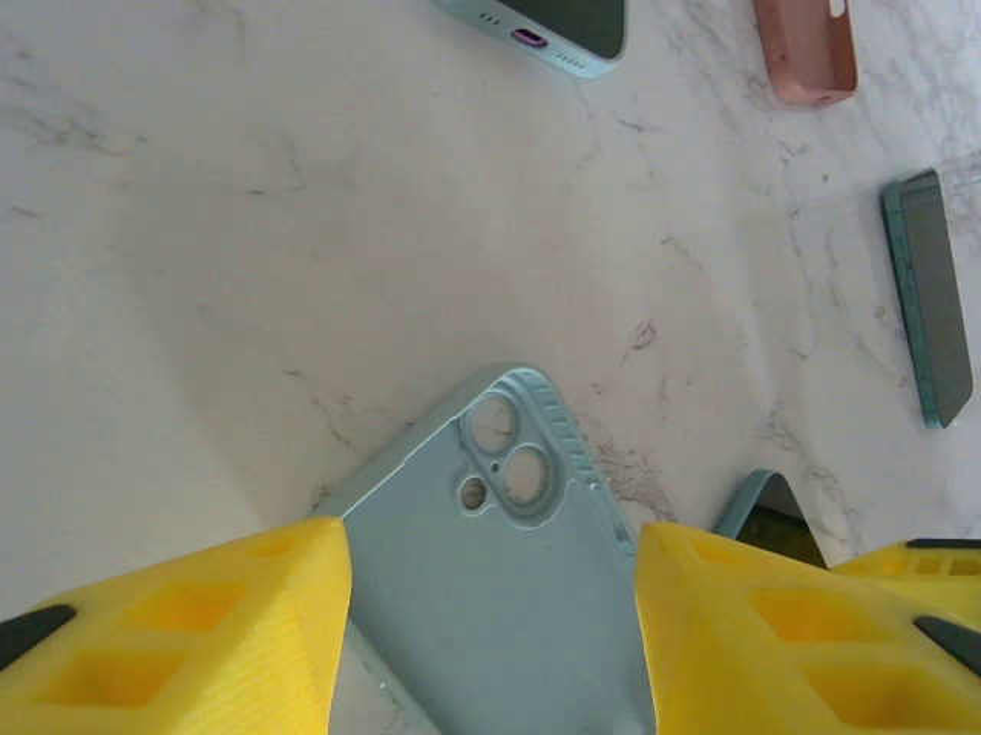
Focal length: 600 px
If the wrist turned the camera away from the phone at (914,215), would it be turning left or right?
Left

Which vertical line of a 3x3 composition grid lies closer to the phone: right or left?
Right

